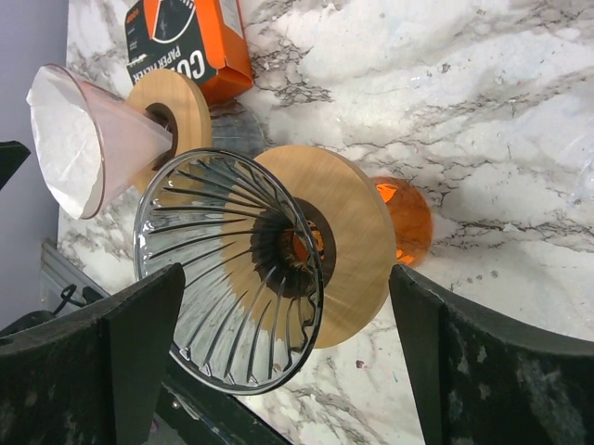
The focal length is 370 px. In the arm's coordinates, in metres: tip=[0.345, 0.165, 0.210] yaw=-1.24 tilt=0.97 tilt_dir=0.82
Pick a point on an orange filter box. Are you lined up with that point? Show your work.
Orange filter box: pixel (192, 37)
Spot straight below the gripper: (347, 256)
Offset right in the picture ≈ -0.213 m
Offset up in the picture ≈ 0.200 m
Picture right, in the arm's axes = (cos(yaw), sin(yaw)) = (cos(-1.24), sin(-1.24)) = (0.325, -0.946)
Picture up, in the arm's axes = (-sin(yaw), cos(yaw)) = (0.946, 0.325)
Move = offset right * picture right + offset up * picture up = -0.213 * (0.325, -0.946) + 0.200 * (0.946, 0.325) = (0.120, 0.266) m
New position = tip + move = (0.345, 0.165) + (0.120, 0.266) = (0.465, 0.431) m
Length of the move = sqrt(0.120^2 + 0.266^2) = 0.292 m
Lined up (within 0.02 m)? 0.292 >= 0.02, so no
